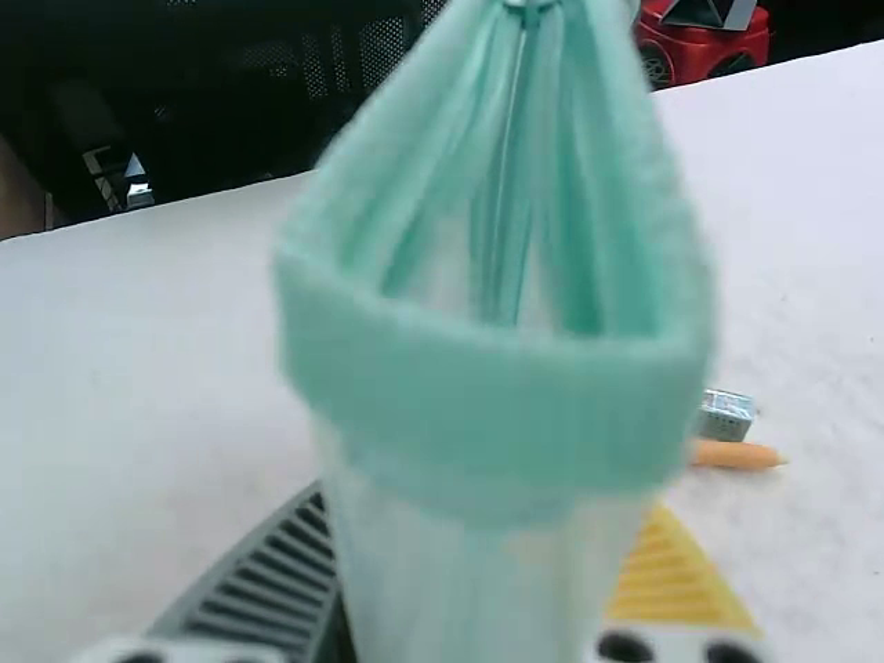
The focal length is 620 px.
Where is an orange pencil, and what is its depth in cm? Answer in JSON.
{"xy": [713, 455], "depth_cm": 27.3}
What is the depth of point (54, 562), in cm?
26.7
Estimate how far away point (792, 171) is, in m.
0.44
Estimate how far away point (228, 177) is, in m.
0.63
